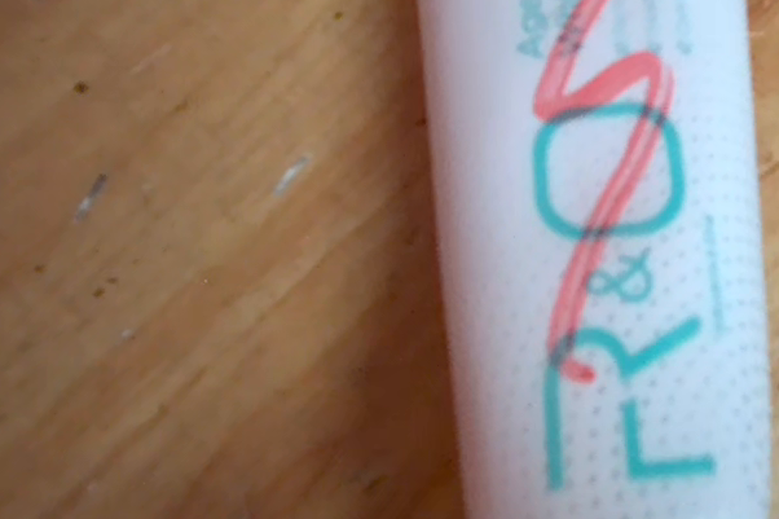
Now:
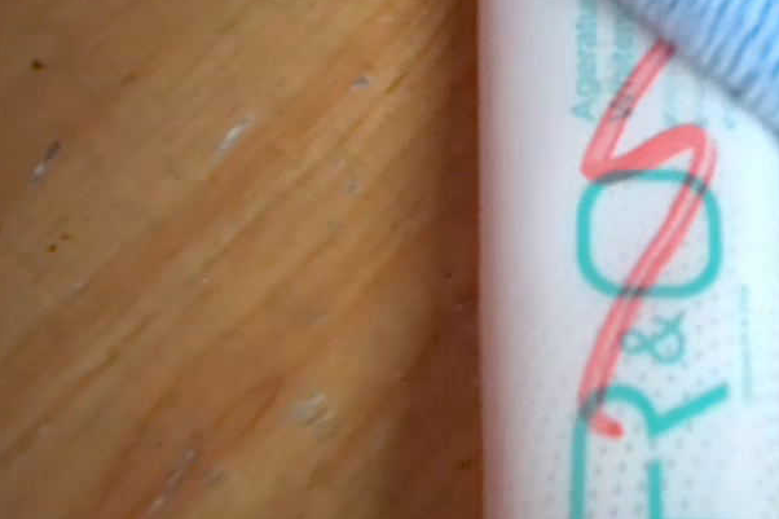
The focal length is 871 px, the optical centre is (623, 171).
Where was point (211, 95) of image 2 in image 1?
[267, 130]
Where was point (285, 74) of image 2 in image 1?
[345, 110]
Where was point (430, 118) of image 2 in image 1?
hidden
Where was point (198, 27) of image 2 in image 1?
[254, 53]
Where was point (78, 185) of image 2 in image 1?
[126, 224]
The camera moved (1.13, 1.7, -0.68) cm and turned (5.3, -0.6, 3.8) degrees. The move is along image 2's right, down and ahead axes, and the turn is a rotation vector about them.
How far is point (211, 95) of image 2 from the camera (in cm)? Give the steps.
Same point in image 1: (267, 130)
Lens distortion: small
Corrected for the turn = (267, 130) rotated by (-5.3, 0.6, -3.8) degrees = (278, 234)
Disparity in y = 234 - 95 = 139 px
Pixels from centre = 234 - 171 = 63 px
Depth = (focal length * move down - pixels from centre * move ahead) / disparity = (871 * 1.7 - 63 * (-0.68)) / 139 = (1480.7 - (-42.84)) / 139 = 1523.54 / 139 = 11.0 cm
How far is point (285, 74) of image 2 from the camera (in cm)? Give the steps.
Same point in image 1: (345, 110)
Lens distortion: small
Corrected for the turn = (345, 110) rotated by (-5.3, 0.6, -3.8) degrees = (355, 209)
Disparity in y = 209 - 74 = 135 px
Pixels from centre = 209 - 171 = 38 px
Depth = (focal length * move down - pixels from centre * move ahead) / disparity = (871 * 1.7 - 38 * (-0.68)) / 135 = (1480.7 - (-25.84)) / 135 = 1506.54 / 135 = 11.2 cm
